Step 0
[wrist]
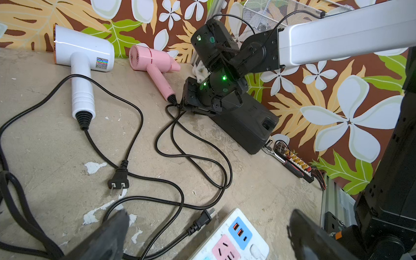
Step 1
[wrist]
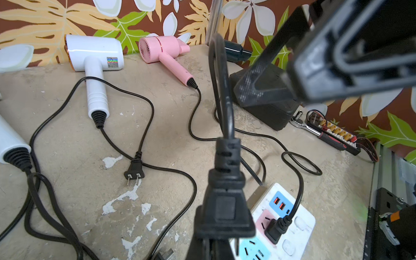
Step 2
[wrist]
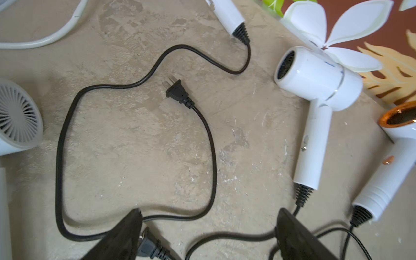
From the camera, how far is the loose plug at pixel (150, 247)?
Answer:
7.4 inches
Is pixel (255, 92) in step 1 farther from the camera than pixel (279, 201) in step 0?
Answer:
no
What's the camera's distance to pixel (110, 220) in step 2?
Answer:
7.7 inches
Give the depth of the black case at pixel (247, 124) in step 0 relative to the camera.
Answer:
18.1 inches
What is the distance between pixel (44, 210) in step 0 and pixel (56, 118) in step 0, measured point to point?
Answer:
6.1 inches
